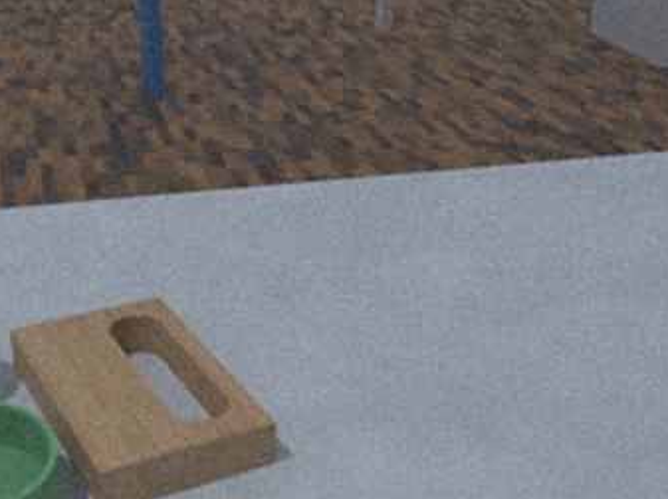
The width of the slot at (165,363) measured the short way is 0.022 meters.
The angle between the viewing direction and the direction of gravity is 65°.
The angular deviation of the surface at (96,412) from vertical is 90°.
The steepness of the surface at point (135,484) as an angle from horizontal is 90°.
